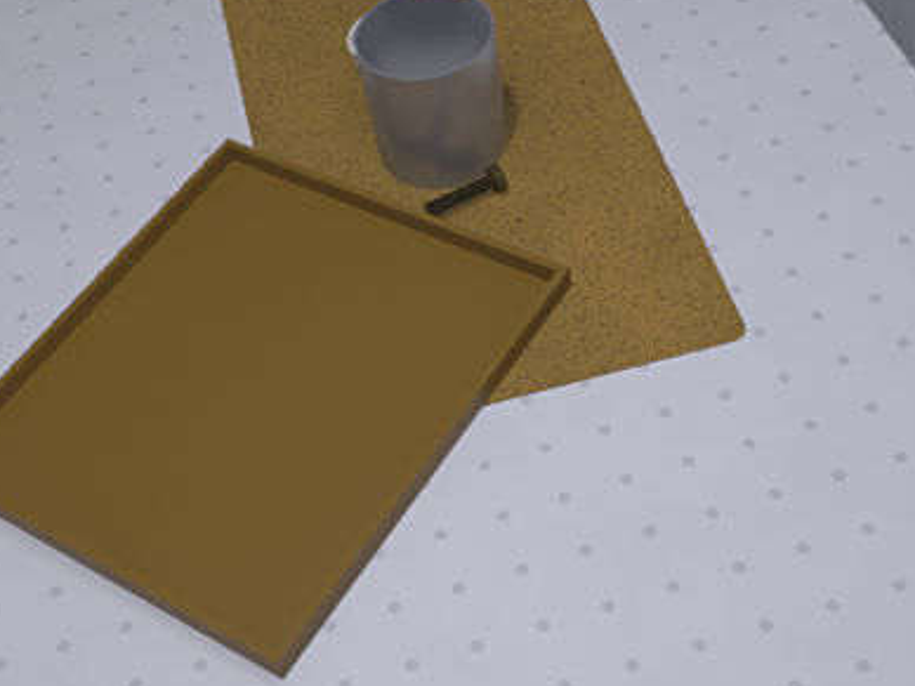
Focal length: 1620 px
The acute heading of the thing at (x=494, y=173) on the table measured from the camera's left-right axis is 28°.
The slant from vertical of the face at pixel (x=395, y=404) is 90°.
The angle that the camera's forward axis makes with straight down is 40°.
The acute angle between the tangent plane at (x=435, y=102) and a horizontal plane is 89°.
